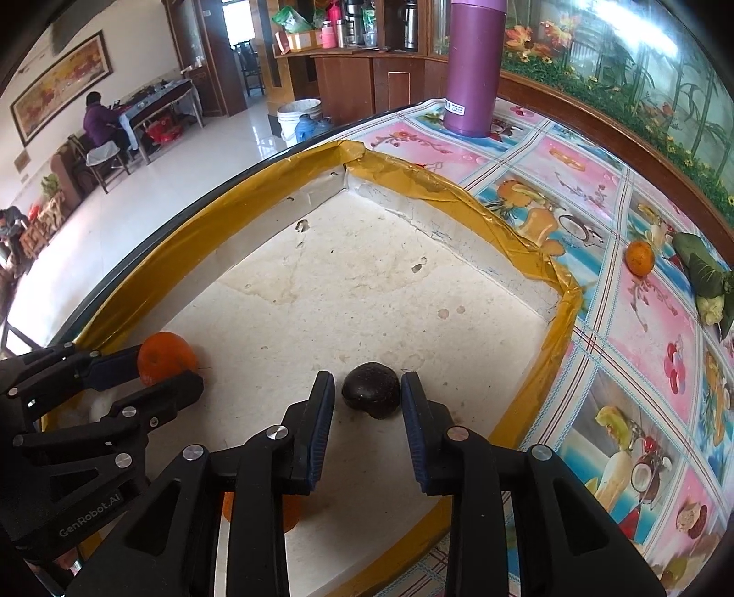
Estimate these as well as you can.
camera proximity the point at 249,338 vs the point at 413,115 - the point at 249,338
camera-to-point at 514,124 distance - 297 millimeters
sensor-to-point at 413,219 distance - 179 millimeters
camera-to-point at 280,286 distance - 166 millimeters
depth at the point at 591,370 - 126 millimeters
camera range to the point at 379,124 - 281 millimeters
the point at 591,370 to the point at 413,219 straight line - 151 millimeters
